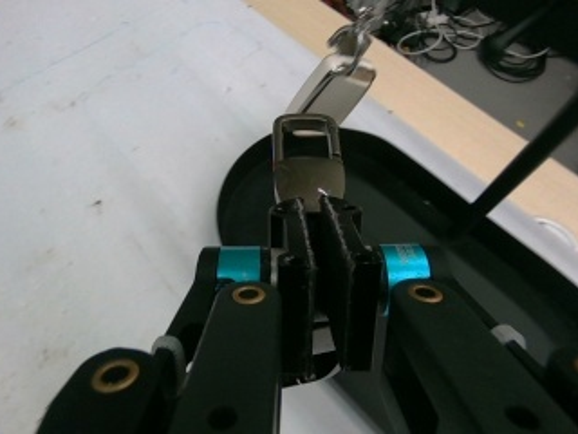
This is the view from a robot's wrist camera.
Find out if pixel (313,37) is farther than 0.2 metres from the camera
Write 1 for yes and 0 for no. 1
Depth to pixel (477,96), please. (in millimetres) About 1219 millimetres
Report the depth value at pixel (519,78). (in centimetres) About 124.8 centimetres
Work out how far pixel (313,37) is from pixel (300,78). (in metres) About 0.079 metres
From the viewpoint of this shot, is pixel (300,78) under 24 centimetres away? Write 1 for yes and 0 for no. 0
